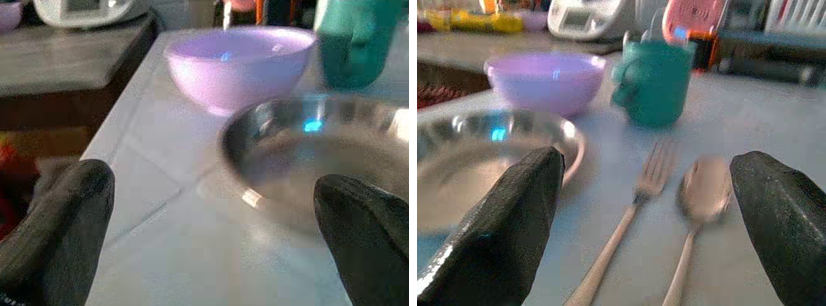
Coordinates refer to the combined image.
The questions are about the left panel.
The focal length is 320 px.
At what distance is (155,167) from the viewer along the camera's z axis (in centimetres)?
24.4

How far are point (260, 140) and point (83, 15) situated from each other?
0.712m

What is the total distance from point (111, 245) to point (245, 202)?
0.283ft

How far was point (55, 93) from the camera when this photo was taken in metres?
0.487

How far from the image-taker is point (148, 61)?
0.528 meters

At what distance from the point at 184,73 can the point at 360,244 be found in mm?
235

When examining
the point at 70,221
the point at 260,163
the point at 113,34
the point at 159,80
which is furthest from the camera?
the point at 113,34

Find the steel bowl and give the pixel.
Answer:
(330, 154)

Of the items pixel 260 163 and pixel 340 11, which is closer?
pixel 260 163

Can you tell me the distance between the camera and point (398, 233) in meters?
0.066

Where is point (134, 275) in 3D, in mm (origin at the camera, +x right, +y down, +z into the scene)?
(-36, 63, 157)

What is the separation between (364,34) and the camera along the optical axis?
30.2cm

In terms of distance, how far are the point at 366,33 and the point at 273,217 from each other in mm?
222

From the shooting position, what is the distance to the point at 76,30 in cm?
80.8

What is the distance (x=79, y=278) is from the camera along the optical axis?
0.072 meters

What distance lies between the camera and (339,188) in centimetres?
8.9

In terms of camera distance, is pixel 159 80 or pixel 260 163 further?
pixel 159 80

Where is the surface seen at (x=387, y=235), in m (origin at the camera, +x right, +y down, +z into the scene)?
(0.039, 0.018, 0.067)
